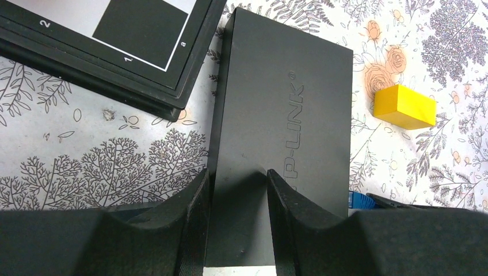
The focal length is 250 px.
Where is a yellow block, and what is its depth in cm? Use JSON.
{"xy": [404, 107], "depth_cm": 20.9}
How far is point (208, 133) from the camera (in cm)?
16.7
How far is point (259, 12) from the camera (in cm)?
19.4
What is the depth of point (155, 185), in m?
0.15
